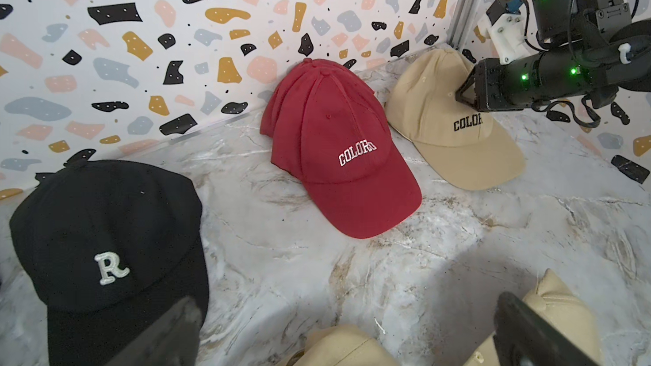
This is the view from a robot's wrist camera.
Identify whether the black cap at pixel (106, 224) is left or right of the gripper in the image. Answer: left
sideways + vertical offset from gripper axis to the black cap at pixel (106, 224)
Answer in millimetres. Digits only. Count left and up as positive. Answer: 255, -129
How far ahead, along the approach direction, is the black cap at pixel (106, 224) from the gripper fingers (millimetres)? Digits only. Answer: 184
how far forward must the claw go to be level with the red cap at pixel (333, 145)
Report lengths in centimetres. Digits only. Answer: 31.0
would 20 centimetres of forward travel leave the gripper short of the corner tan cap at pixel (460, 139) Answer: yes
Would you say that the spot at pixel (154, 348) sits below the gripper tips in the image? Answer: yes
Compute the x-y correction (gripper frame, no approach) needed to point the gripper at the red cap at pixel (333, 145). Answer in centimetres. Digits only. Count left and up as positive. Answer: 1.5, -10.6
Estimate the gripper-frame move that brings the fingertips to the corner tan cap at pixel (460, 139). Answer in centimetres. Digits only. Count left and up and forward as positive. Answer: -19.4, -13.2, 38.0
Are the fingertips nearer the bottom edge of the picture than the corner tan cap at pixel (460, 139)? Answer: yes
